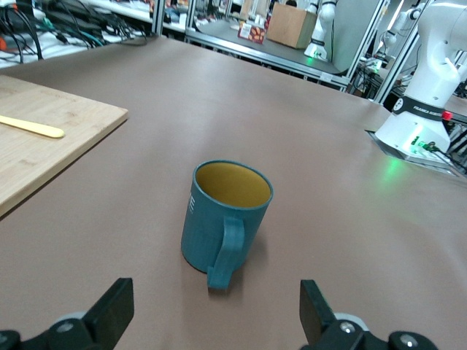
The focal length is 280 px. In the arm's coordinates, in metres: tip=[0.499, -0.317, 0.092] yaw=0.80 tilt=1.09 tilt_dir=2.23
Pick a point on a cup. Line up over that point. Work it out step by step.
Cup: at (220, 219)
Spot straight below the gripper: below the image
Gap right in the image ≈ 0.004 m
Gap up in the image ≈ 0.088 m
Image right, in the arm's axes = (cos(yaw), sin(yaw)) = (cos(0.80), sin(0.80)) = (0.697, 0.717)
Image up, in the arm's axes = (-sin(yaw), cos(yaw)) = (-0.717, 0.697)
Move = gap right × image right + gap up × image up = 0.004 × (0.697, 0.717) + 0.088 × (-0.717, 0.697) = (-0.060, 0.064) m
Target = tip + move = (0.499, -0.317) + (-0.060, 0.064) = (0.439, -0.253) m
Length of the move = √((-0.060)² + 0.064²) = 0.088 m
Lined up before moving (within 0.02 m)? 0.088 ≥ 0.02, so no
